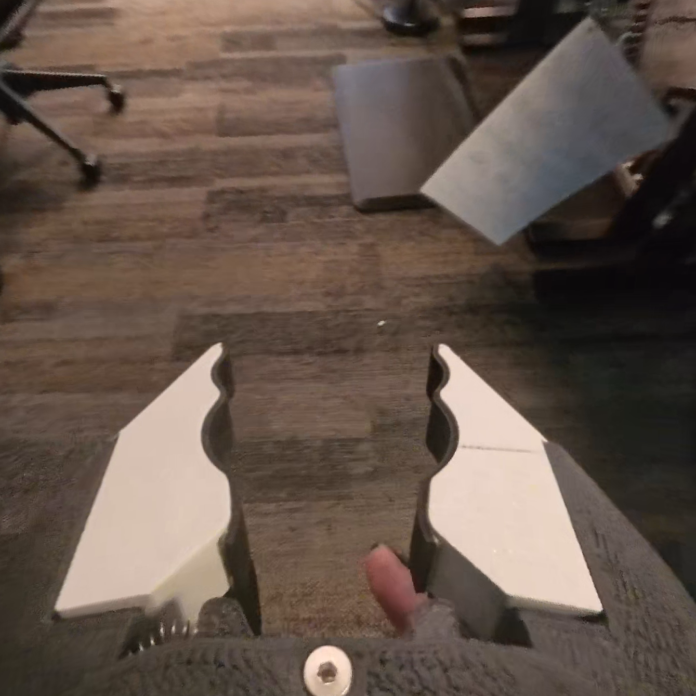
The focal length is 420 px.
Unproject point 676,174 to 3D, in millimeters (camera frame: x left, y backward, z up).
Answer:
(-797, -1097, 413)

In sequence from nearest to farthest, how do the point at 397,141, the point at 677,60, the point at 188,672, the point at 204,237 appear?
the point at 188,672 < the point at 204,237 < the point at 397,141 < the point at 677,60

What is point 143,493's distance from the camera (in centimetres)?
7.5

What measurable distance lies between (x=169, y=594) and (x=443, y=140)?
1663 mm

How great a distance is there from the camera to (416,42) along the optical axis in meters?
1.852

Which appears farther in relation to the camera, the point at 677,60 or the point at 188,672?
the point at 677,60

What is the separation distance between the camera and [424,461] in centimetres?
93.9

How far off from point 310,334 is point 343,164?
678 millimetres

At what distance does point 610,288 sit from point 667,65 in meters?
1.203

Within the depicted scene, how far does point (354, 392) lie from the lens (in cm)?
102.6

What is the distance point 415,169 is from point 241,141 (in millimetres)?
615

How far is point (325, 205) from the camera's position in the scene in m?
1.363

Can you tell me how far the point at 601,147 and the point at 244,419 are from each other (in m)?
0.985

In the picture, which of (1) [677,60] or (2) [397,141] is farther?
(1) [677,60]

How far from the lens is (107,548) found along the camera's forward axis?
6.5 cm

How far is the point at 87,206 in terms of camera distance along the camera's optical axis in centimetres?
135.7

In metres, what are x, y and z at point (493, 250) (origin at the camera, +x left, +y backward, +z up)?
(-0.418, -1.268, 0.272)

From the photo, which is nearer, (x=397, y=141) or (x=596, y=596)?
(x=596, y=596)

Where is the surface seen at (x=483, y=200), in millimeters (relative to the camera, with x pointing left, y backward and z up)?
(-341, -1118, 364)

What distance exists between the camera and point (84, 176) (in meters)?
1.426

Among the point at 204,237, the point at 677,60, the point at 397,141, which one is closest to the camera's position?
the point at 204,237

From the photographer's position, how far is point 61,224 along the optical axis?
4.316 feet

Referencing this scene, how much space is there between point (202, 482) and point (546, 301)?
1.240 m
